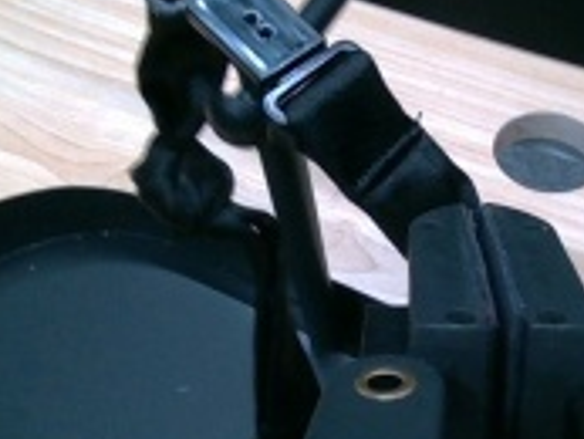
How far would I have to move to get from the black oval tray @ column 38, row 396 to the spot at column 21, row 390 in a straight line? Roughly 8mm.
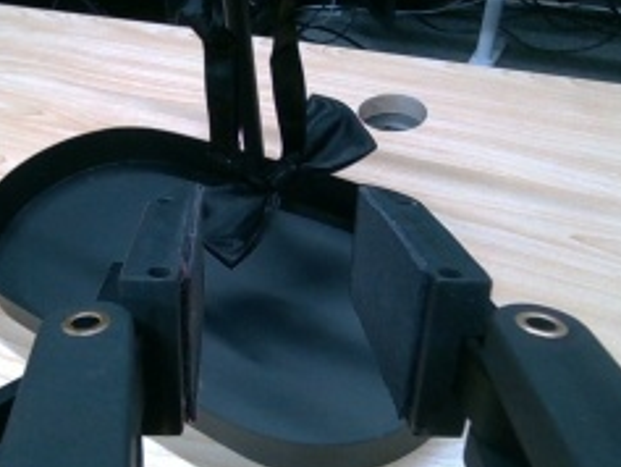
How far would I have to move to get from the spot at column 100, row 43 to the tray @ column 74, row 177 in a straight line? Roughly 219mm.
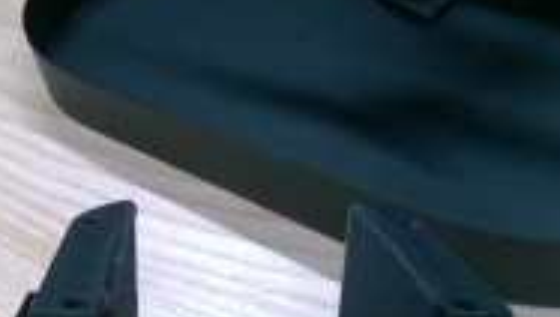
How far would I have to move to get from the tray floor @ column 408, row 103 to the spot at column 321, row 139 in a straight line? Roughly 38mm.
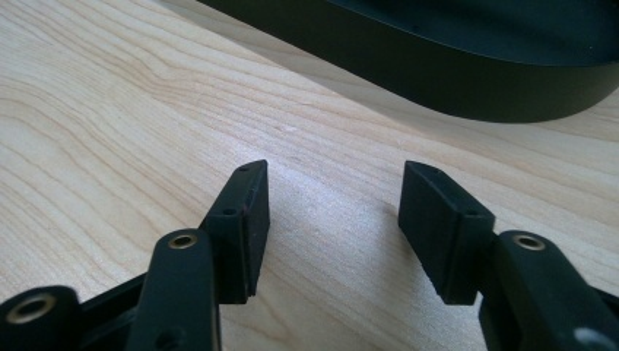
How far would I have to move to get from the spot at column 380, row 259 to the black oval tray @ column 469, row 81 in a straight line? Roughly 72mm.
